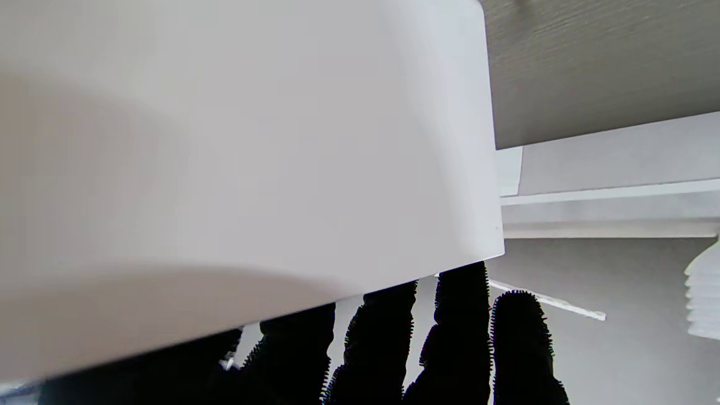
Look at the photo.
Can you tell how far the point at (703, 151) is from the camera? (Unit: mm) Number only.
268
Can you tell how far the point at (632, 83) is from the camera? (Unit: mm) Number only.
247
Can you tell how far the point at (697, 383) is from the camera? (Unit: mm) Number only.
228
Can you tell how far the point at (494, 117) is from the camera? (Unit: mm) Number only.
316
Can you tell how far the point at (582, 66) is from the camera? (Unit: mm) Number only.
232
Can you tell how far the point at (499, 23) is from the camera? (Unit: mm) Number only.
199
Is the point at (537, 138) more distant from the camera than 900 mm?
No
